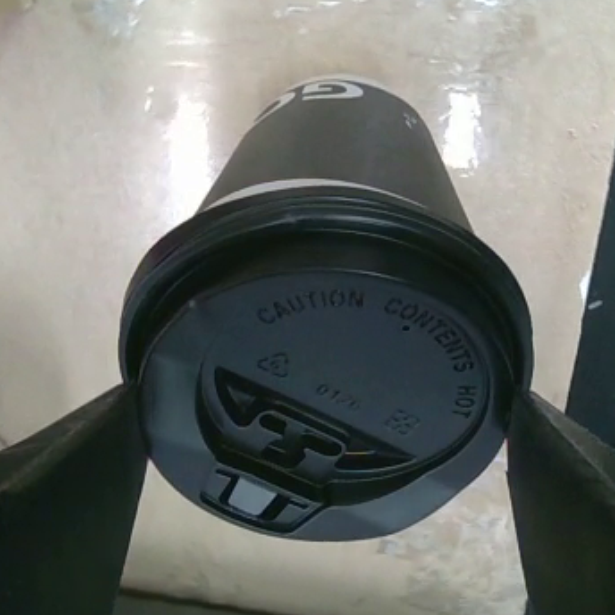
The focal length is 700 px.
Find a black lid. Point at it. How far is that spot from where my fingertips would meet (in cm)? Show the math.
Where the fingertips would meet: at (325, 398), depth ~ 14.8 cm
Black lid: at (326, 344), depth ~ 12.5 cm
Forward = object depth - fingertip depth = 12.5 - 14.8 = -2.3 cm
Right of the fingertips ~ 0.1 cm
Down from the fingertips ~ -1.3 cm
Distance = sqrt(forward**2 + right**2 + down**2) = sqrt((-2.3)**2 + 0.1**2 + (-1.3)**2) = 2.6 cm
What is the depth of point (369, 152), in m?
0.151
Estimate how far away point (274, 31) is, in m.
0.240
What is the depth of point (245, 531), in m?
0.339
